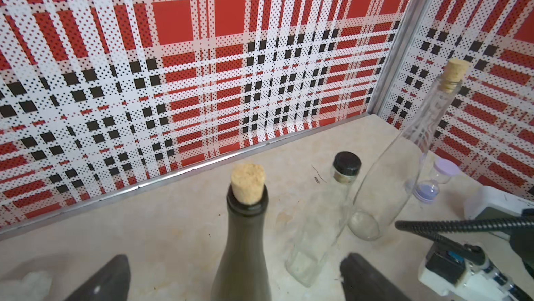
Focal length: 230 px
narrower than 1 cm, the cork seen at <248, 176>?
no

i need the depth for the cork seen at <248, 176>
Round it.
14 cm

